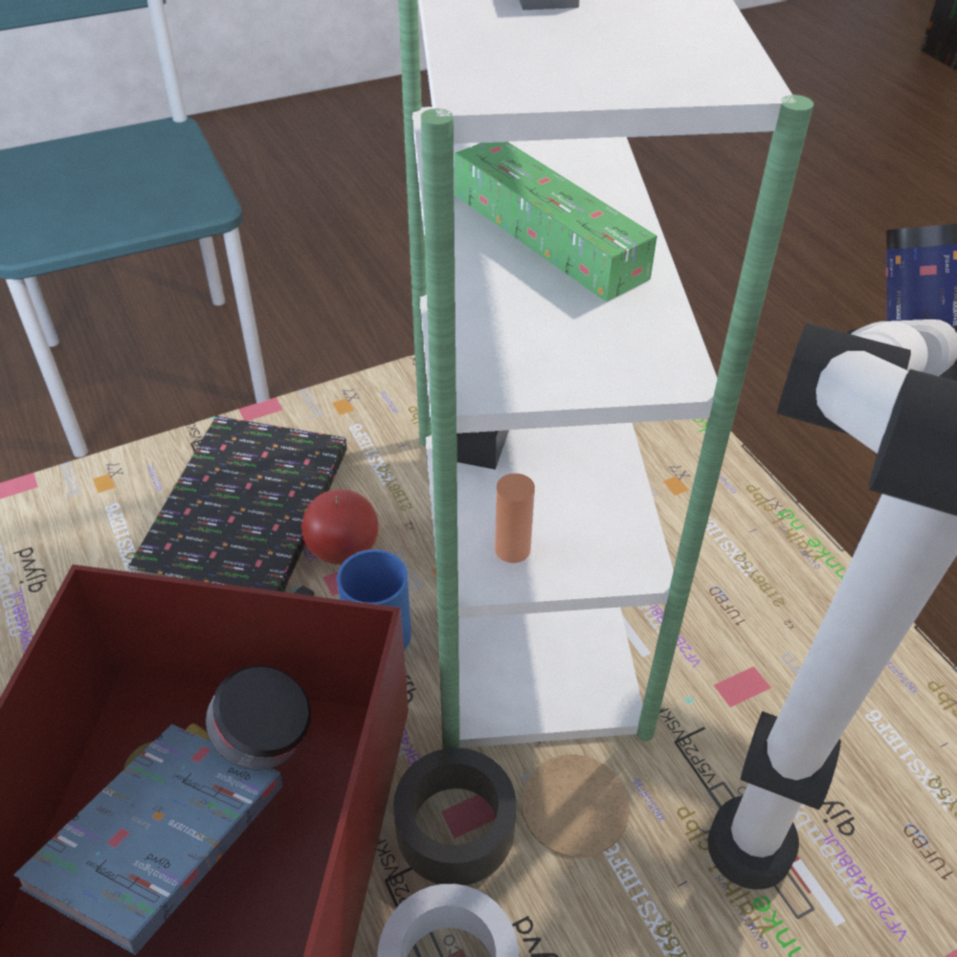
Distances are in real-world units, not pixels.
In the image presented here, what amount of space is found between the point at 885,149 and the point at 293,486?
2.42 meters

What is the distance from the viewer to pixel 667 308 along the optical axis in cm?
76.8

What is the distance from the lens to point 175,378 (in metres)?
2.28

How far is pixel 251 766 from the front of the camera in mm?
882

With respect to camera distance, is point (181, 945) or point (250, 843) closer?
point (181, 945)

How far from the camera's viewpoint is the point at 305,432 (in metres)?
1.27

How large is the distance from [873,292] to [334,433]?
169.7 centimetres

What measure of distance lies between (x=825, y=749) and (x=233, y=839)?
18.51 inches

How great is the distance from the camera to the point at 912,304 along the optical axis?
813 mm

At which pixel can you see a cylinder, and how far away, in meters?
[514, 517], 0.830 meters

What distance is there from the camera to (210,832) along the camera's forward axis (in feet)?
2.76

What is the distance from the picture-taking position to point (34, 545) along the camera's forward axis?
117.3 centimetres

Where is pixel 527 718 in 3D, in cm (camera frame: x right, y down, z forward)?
(4.7, 23.1, 100.9)

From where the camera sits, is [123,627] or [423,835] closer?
[423,835]

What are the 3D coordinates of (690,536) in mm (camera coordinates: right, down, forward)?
(160, 44, 790)

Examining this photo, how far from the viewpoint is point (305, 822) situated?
94.8cm

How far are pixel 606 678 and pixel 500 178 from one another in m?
0.50

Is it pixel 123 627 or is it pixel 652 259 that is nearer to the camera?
pixel 652 259
